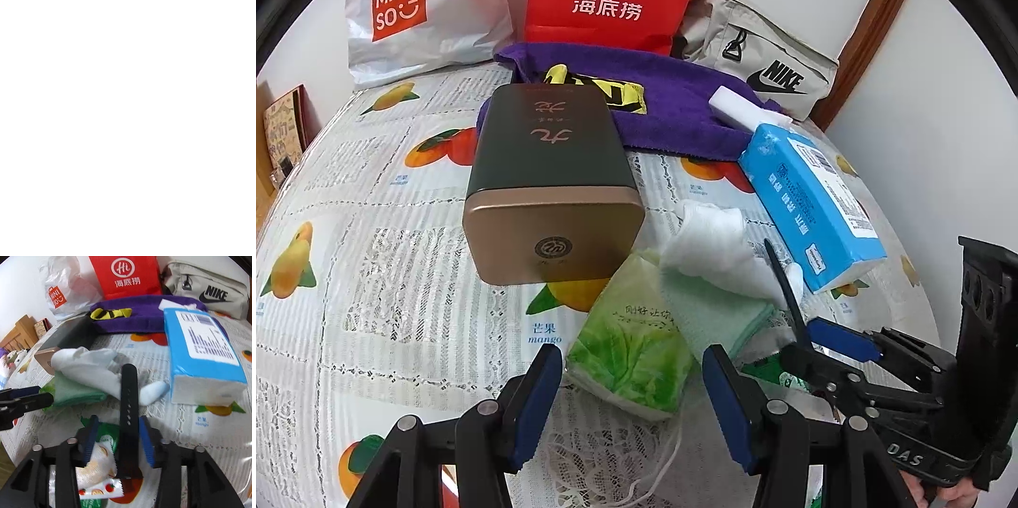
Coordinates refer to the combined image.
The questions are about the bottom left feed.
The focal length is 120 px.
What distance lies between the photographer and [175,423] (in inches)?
4.63

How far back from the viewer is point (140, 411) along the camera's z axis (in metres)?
0.135

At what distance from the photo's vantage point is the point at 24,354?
86.0cm

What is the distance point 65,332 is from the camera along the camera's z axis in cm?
18.5

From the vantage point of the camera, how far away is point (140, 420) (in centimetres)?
11.4

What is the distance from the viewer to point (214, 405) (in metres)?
0.116

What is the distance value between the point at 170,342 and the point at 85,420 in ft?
0.452

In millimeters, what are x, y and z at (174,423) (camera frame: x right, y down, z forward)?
(54, 45, 118)

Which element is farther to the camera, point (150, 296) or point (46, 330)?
point (46, 330)

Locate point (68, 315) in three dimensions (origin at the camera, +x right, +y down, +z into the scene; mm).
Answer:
(-250, -301, 429)

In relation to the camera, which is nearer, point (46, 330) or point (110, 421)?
point (110, 421)

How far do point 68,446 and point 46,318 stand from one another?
951 mm

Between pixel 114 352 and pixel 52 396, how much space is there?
10.3cm

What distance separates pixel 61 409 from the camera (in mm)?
157

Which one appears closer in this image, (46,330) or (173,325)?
(173,325)

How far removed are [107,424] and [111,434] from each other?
1.3cm

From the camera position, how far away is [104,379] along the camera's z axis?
133 mm

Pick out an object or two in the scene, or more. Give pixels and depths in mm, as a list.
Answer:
- black strap (129, 401): 127 mm
- sock (85, 368): 128 mm
